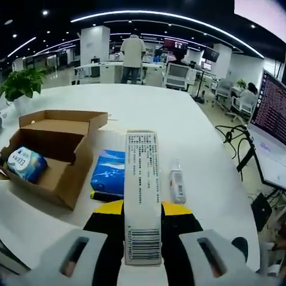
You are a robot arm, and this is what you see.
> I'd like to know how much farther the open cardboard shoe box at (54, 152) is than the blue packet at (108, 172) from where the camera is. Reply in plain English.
The open cardboard shoe box at (54, 152) is farther from the camera than the blue packet at (108, 172) by 7.1 cm.
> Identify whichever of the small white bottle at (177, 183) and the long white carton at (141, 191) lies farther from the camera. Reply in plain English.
Of the small white bottle at (177, 183) and the long white carton at (141, 191), the one with the larger depth is the small white bottle.
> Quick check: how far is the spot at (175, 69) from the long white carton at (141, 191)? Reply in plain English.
The segment joining the spot at (175, 69) and the long white carton at (141, 191) has a length of 252.1 cm.
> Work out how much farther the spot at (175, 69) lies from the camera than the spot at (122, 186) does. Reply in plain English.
The range offset of the spot at (175, 69) beyond the spot at (122, 186) is 184.0 cm.
